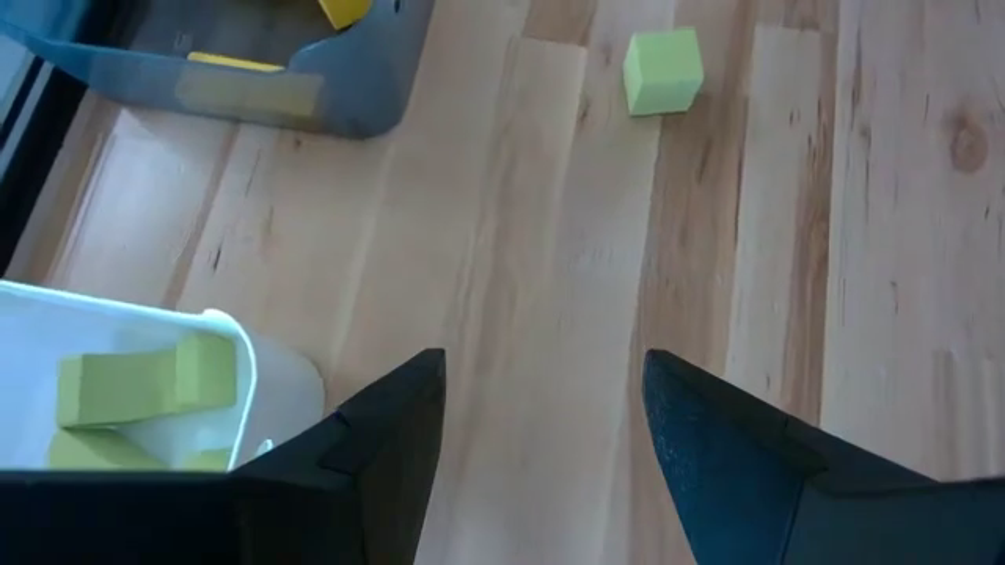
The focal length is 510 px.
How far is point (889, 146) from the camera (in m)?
0.26
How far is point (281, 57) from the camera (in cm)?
28.3
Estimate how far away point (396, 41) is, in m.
0.23
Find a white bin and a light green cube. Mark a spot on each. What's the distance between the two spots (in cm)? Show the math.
White bin: pixel (57, 324), depth ≈ 24.5 cm
Light green cube: pixel (665, 72), depth ≈ 24.2 cm
Offset in the image plane ≈ 31.8 cm
Depth offset = 24.5 - 24.2 = 0.3 cm
Total distance = √(offset in the image plane² + depth offset²) = √(31.8² + 0.3²) = 31.8 cm
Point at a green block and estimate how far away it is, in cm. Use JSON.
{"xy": [85, 449], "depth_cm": 20.2}
